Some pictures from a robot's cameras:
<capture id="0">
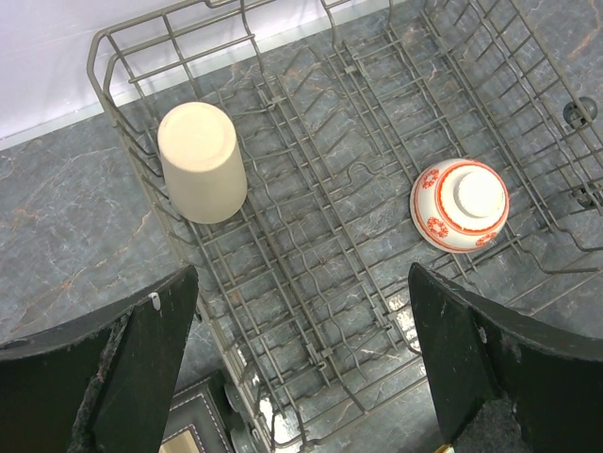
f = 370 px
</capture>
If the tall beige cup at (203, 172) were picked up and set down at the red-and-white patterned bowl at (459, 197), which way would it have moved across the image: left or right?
right
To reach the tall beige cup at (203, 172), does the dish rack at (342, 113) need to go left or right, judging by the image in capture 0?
left
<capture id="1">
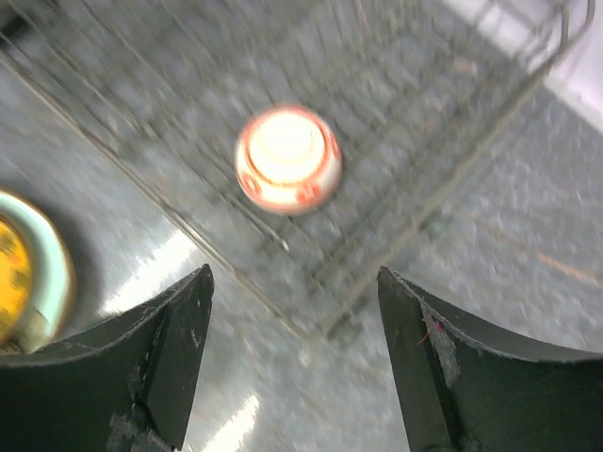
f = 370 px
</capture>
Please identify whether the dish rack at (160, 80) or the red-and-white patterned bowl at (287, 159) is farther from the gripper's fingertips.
dish rack
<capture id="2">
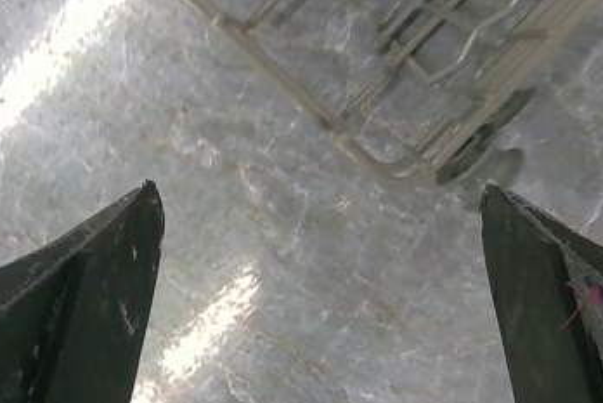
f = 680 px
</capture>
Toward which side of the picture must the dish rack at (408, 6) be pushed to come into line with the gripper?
left
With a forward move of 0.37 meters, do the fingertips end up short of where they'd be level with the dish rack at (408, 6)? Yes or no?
No
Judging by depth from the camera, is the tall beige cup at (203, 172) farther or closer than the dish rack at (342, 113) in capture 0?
closer
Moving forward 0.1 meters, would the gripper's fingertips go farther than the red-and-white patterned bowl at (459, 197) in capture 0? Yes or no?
No
